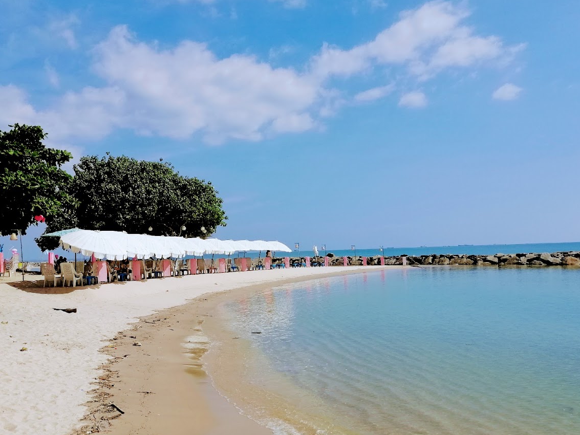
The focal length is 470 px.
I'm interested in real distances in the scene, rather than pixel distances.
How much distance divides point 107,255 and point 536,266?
5098 centimetres

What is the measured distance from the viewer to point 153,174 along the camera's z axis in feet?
143

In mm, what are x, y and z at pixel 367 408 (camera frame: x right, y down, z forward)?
(1142, 2843, 6798)

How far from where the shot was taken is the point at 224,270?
3917 cm

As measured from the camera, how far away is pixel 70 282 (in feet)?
62.6

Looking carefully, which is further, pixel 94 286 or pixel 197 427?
pixel 94 286

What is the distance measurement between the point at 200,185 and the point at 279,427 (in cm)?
4282

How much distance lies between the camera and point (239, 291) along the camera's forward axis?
26660 millimetres

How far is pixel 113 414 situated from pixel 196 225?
41.1m

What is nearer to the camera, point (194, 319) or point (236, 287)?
point (194, 319)

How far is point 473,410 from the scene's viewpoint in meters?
6.71

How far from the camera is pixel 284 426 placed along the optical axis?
607 cm

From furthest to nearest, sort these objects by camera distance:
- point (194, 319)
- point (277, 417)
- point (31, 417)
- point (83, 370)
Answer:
point (194, 319) → point (83, 370) → point (277, 417) → point (31, 417)

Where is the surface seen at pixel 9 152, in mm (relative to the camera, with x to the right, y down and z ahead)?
(-12931, -2948, 21533)

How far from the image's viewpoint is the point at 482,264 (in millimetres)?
62887

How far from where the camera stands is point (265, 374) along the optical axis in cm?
887

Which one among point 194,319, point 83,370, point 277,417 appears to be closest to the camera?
point 277,417

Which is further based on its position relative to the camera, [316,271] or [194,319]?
[316,271]

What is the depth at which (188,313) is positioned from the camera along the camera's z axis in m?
16.7

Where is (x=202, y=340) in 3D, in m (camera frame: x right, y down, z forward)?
(-2.29, 3.23, 12.00)

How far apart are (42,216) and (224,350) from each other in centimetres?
1526

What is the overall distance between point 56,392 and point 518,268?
55525 millimetres

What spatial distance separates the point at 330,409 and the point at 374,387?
139cm
